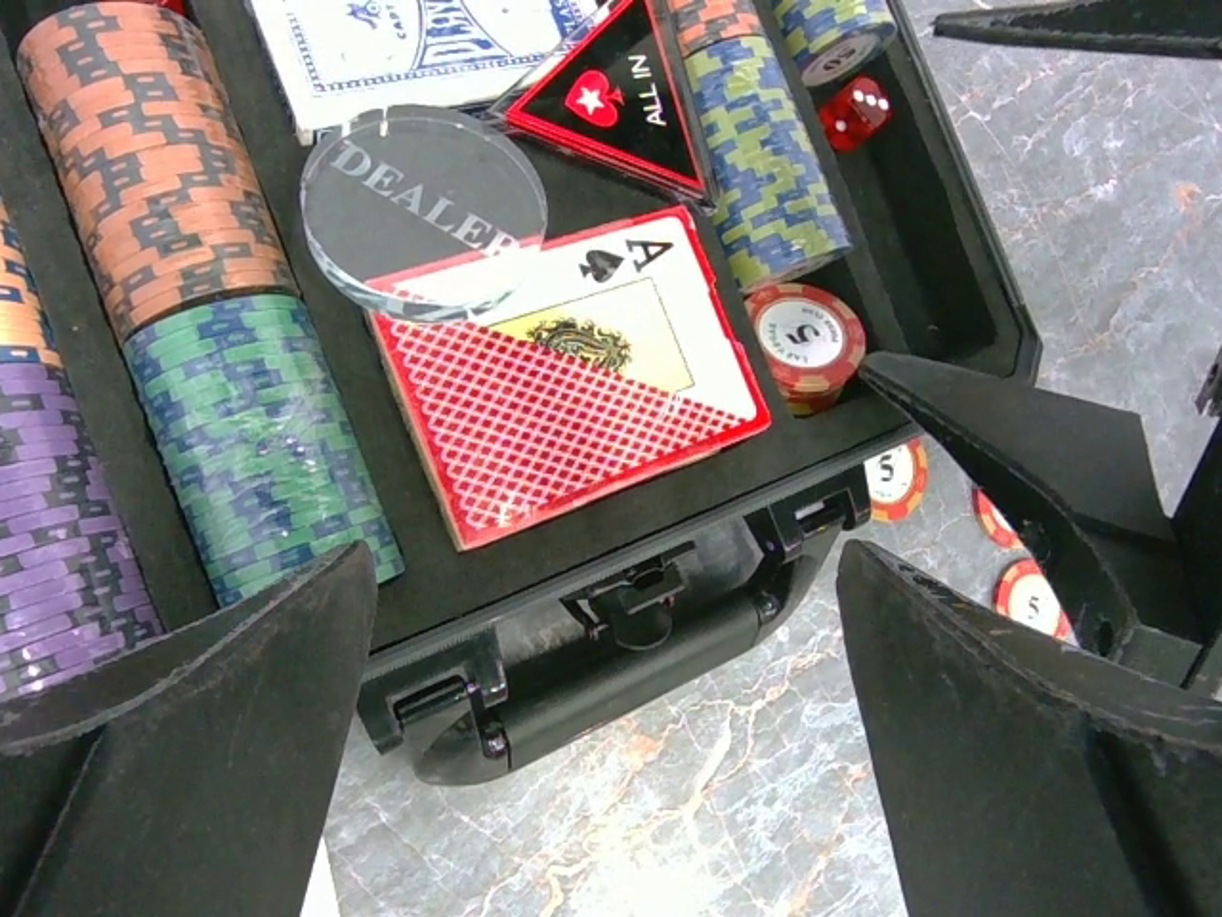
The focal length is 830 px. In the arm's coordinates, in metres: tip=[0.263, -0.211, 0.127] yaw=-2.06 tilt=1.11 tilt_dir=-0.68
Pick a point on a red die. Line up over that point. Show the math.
Red die: at (854, 113)
Going straight down, the gripper lands at: (523, 579)
Gap right in the picture ~ 0.114 m
Gap up in the picture ~ 0.157 m
Picture right, in the arm's axes = (cos(yaw), sin(yaw)) = (cos(-2.06), sin(-2.06)) = (-0.470, -0.883)
Picture up, in the arm's axes = (-sin(yaw), cos(yaw)) = (0.883, -0.470)
Move = gap right * picture right + gap up * picture up = 0.114 * (-0.470, -0.883) + 0.157 * (0.883, -0.470) = (0.085, -0.174) m
Target = tip + move = (0.263, -0.211) + (0.085, -0.174) = (0.348, -0.385) m
Length of the move = sqrt(0.085**2 + (-0.174)**2) = 0.194 m
Lined up before the move (within 0.02 m)? 0.194 >= 0.02, so no
